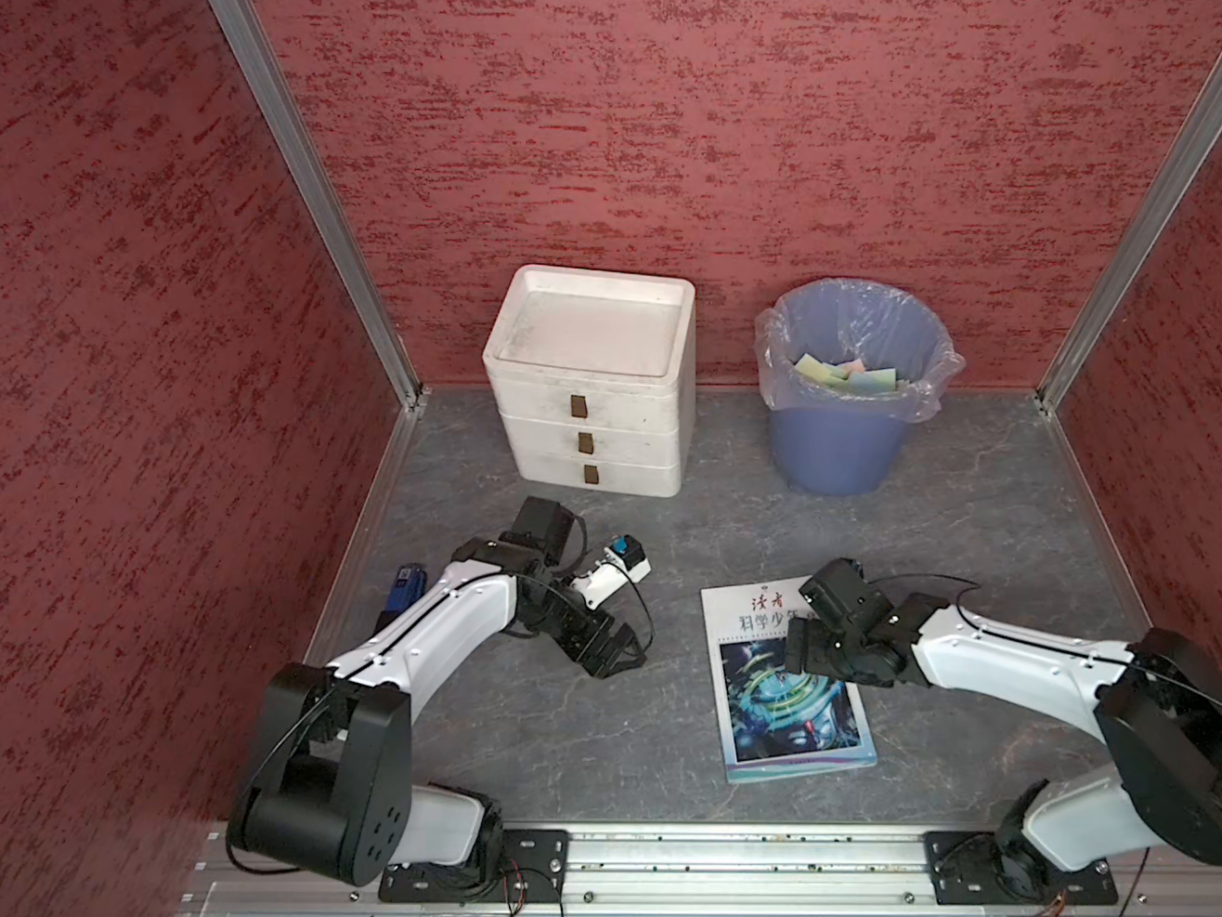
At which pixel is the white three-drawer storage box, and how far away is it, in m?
(591, 371), 0.916 m
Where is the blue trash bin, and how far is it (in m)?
(837, 443), 0.983 m
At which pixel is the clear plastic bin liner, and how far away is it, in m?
(836, 344), 1.063 m
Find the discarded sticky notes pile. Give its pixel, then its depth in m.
(850, 373), 1.066 m
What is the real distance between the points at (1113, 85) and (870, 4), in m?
0.342
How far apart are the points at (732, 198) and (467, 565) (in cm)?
64.3
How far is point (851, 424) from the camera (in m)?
0.924
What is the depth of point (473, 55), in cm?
83.0
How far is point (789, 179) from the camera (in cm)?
95.1
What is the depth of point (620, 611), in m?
0.957
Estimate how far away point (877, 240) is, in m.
1.026
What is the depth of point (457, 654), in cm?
55.0
